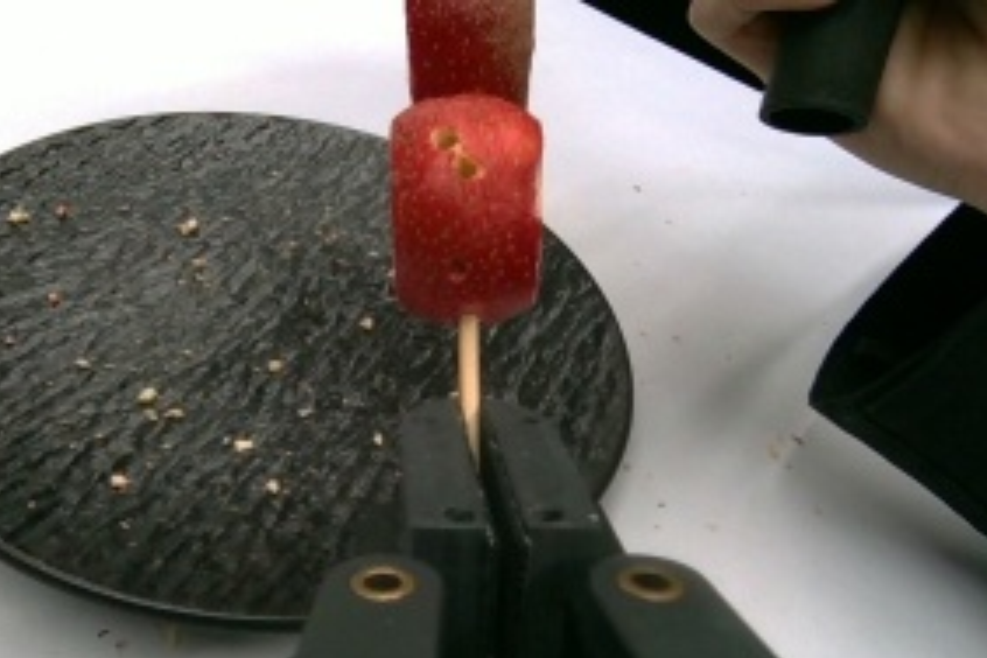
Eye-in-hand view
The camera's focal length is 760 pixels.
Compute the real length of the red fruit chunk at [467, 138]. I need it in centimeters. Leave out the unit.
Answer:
2.6
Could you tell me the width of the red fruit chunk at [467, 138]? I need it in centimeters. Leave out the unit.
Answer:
1.8
